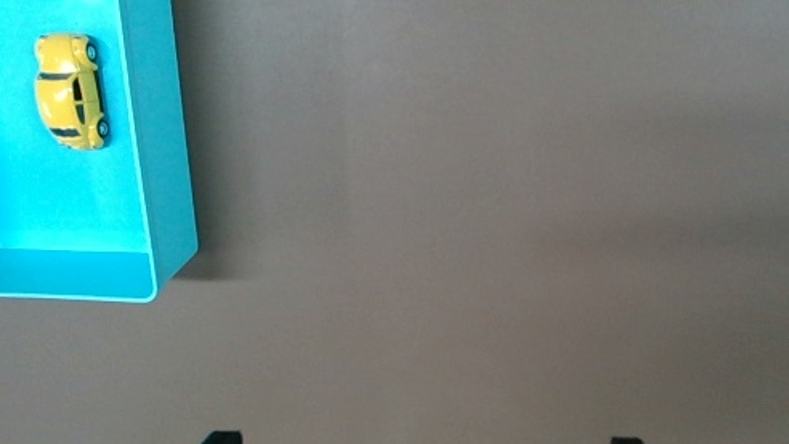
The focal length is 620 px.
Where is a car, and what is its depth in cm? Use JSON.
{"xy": [71, 93], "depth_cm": 54.9}
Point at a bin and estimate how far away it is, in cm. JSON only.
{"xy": [170, 103], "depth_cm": 55.8}
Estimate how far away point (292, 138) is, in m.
0.59
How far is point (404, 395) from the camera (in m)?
0.66
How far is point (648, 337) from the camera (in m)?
0.63
